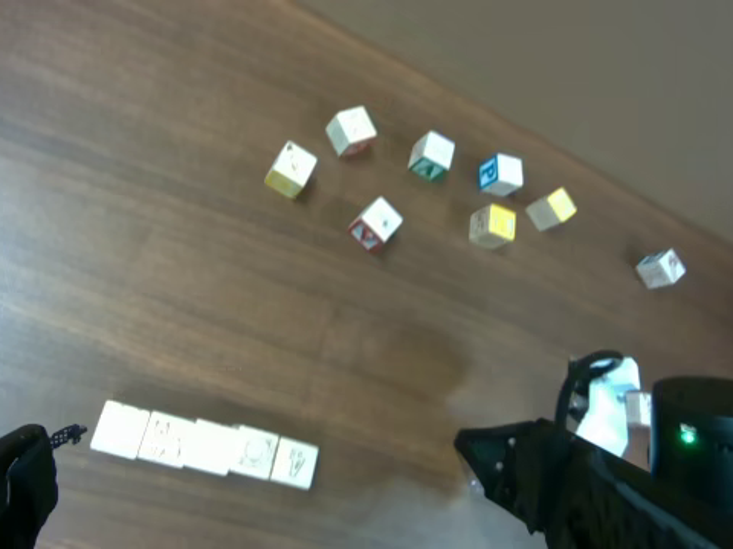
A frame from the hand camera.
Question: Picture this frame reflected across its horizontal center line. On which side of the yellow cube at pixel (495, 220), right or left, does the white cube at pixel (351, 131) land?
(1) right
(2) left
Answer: (2)

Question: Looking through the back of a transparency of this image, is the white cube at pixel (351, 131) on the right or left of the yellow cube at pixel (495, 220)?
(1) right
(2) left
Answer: (1)

